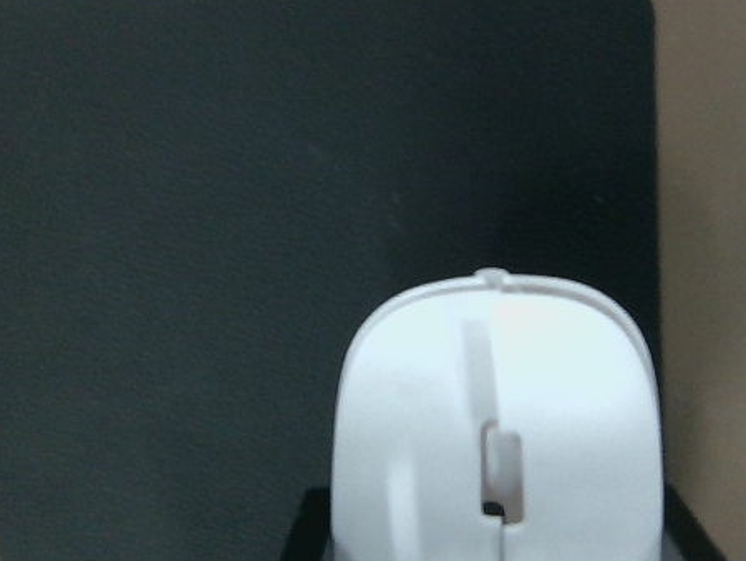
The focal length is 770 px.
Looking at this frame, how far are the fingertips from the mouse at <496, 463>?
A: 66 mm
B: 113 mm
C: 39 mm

C

